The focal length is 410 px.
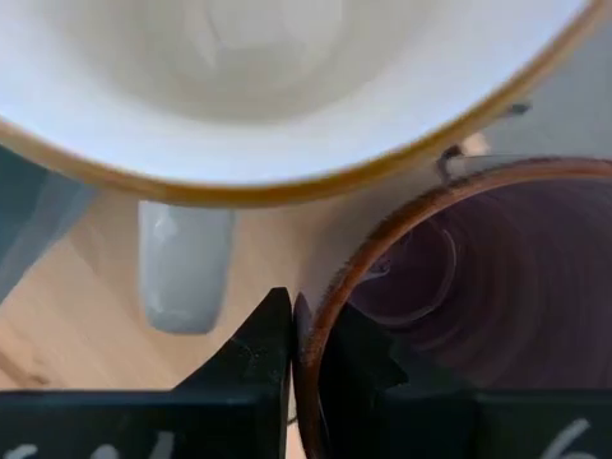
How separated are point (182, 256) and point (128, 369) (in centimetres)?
14.9

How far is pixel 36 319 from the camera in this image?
0.18 metres

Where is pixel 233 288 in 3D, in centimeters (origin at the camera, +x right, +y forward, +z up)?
(-3.3, 18.6, -2.7)

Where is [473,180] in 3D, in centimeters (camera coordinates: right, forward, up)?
(3.0, 7.7, 0.9)

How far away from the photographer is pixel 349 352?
7.3 centimetres

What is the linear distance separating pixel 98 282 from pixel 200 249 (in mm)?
130

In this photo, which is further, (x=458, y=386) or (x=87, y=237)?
(x=87, y=237)

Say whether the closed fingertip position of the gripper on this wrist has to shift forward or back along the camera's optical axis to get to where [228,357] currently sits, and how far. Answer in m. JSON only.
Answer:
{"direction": "back", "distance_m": 0.043}

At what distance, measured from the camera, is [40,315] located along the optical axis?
17.6 centimetres

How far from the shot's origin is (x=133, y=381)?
0.627 feet

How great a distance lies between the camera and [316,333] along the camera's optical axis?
0.08 m

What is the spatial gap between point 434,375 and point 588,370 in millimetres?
86

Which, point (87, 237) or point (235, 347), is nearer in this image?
point (235, 347)

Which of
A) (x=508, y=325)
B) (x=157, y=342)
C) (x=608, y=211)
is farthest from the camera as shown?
(x=157, y=342)

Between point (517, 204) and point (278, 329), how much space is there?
0.293 feet

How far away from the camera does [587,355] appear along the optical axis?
0.411 ft

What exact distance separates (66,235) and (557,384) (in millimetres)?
184

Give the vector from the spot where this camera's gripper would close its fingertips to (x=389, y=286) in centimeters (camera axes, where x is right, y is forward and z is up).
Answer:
(3.3, 5.5, -0.3)

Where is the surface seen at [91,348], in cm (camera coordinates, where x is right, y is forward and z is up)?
(-10.1, 18.3, -5.6)

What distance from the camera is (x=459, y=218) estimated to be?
0.15 meters

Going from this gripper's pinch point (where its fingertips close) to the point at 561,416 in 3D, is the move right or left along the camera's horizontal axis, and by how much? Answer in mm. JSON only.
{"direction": "right", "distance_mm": 23}

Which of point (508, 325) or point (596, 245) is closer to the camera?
point (596, 245)

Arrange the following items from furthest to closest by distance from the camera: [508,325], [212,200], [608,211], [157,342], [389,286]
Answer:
1. [157,342]
2. [389,286]
3. [508,325]
4. [608,211]
5. [212,200]

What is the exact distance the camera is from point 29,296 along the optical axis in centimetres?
17.3

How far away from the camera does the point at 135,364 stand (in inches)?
7.42

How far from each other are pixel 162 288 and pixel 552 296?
120 mm

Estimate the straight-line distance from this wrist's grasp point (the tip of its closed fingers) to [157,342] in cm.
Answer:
10.8
